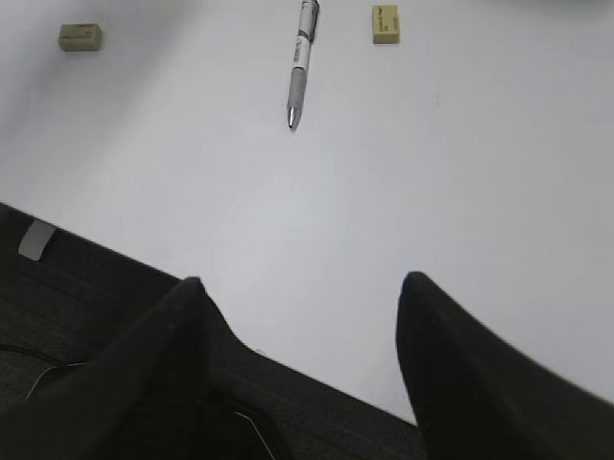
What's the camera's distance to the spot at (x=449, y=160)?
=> 0.362 meters
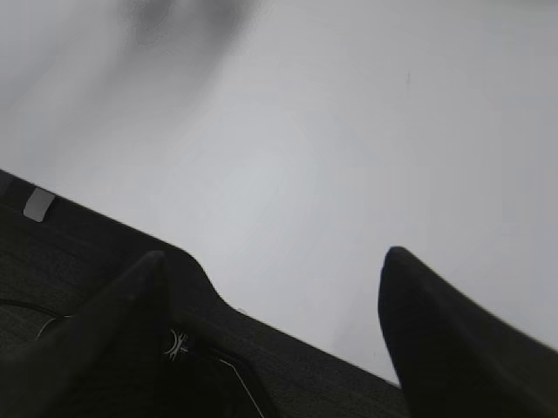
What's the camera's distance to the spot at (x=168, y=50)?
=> 0.397 meters
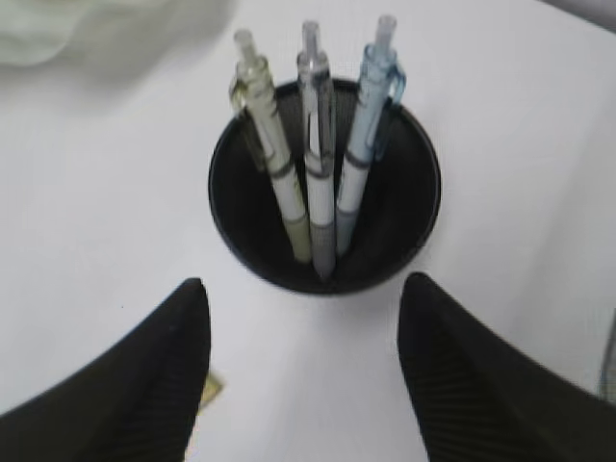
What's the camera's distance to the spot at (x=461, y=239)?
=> 0.253 meters
